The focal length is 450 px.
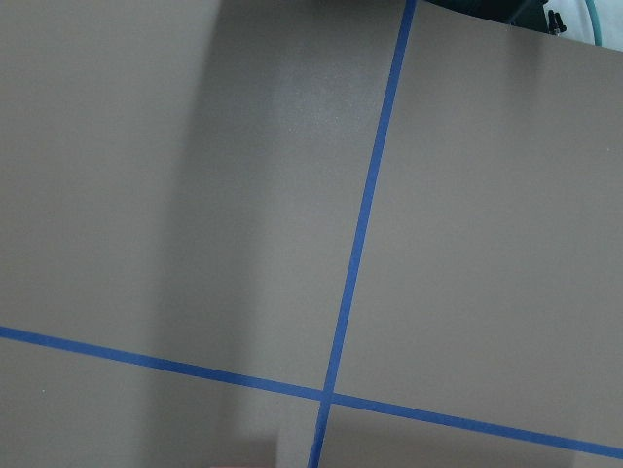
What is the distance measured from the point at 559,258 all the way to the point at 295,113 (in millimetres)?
299

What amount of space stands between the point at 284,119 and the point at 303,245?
125 millimetres

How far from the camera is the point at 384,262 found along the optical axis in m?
0.439

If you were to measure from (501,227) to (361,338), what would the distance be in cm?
17.7

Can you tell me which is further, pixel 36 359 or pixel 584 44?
pixel 584 44

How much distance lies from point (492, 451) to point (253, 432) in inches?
9.12

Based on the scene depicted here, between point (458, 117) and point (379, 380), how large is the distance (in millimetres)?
271

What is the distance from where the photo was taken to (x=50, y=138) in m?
0.431

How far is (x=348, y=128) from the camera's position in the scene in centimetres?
44.4

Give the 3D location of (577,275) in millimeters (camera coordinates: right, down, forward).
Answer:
(265, 43, 446)

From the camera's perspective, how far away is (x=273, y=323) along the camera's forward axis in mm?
432

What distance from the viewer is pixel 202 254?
17.02 inches

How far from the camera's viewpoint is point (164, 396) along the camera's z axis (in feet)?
1.394

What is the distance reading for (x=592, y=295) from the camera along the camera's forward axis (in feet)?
1.463

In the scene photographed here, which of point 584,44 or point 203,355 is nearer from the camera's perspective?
point 203,355

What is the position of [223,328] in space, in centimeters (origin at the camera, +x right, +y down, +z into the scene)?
(-8.5, 9.1, 43.0)

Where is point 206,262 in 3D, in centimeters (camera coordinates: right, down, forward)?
(-10.1, 2.9, 43.2)

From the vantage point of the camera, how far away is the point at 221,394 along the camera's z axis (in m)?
0.427

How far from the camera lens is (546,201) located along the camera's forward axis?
0.448 metres

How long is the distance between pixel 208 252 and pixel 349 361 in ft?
0.565
